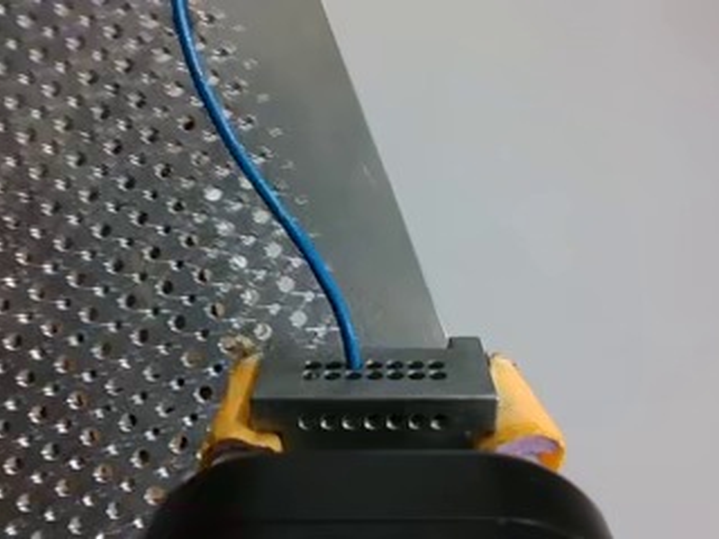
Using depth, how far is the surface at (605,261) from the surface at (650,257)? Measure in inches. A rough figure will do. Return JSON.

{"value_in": 1}

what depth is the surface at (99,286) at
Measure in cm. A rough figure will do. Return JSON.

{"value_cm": 36}

